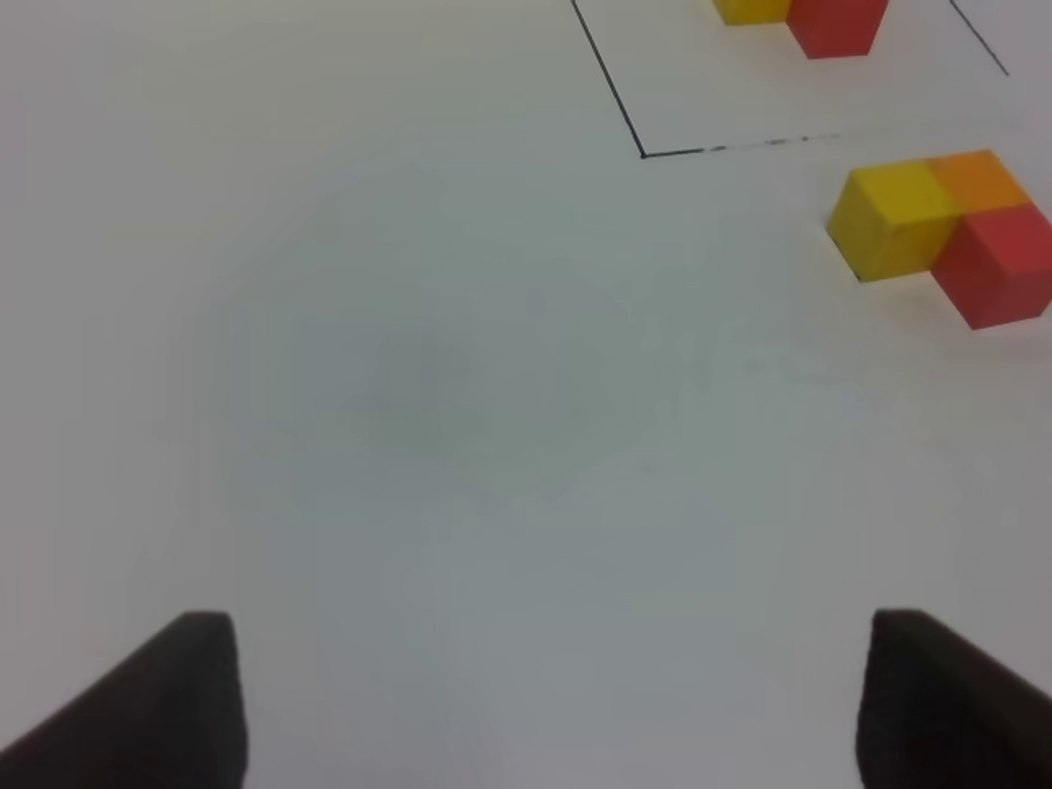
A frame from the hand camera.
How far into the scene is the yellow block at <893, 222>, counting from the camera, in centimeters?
About 45.9 cm.

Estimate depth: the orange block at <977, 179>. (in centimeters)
About 47.6 cm.

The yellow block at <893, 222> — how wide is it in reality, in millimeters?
About 61 mm.

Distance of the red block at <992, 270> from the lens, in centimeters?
About 45.2 cm.

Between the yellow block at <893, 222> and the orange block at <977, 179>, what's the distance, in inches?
About 2.1 in.

